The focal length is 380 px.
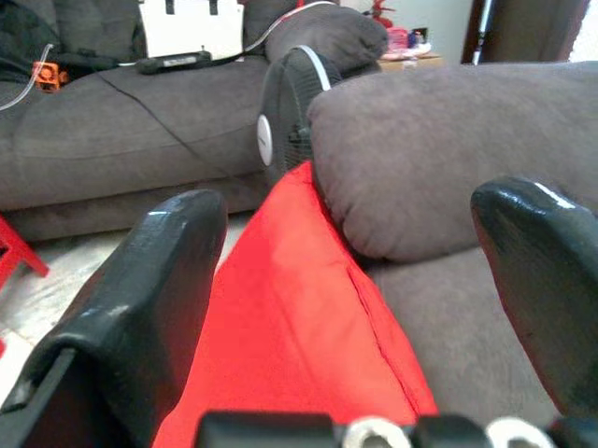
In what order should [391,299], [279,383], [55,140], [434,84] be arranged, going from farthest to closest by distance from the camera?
[55,140]
[434,84]
[391,299]
[279,383]

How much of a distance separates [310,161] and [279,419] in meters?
0.495

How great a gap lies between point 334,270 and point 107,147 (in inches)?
31.04

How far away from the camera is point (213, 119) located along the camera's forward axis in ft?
3.080

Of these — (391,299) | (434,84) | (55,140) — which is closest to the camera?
(391,299)

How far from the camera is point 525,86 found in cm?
46.7

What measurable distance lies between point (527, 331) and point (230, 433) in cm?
6.8

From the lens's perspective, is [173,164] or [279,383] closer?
[279,383]

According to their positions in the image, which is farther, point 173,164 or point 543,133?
point 173,164

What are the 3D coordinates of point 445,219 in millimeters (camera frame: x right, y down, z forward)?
(157, 2, 403)

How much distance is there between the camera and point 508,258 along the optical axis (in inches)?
3.39

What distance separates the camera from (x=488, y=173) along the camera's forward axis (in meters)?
0.409

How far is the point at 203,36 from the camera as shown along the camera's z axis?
3.723 feet

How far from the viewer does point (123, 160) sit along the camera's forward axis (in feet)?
3.111

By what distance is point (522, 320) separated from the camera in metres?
0.083

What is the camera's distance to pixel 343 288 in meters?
0.343

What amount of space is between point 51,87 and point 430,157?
118.1cm

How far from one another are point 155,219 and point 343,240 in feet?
1.237

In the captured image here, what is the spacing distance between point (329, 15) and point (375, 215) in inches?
30.02

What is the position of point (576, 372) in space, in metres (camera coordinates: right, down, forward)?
(0.050, 0.028, 0.068)

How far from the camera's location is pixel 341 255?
15.55 inches

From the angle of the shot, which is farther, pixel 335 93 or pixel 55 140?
pixel 55 140

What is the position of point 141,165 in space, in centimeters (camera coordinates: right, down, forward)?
(-39.6, -13.2, 96.3)
